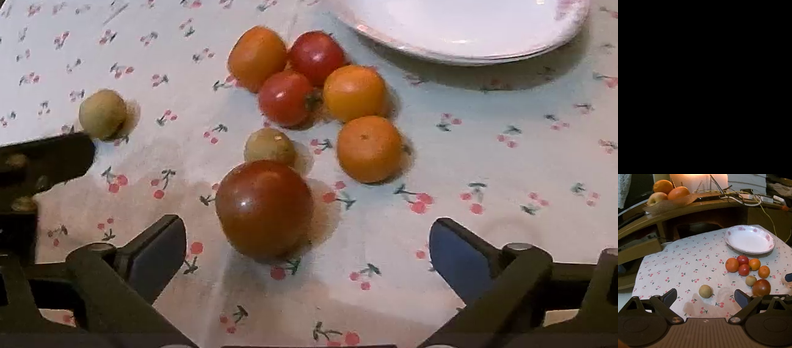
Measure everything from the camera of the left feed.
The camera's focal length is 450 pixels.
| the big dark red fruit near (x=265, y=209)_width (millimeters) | 38 |
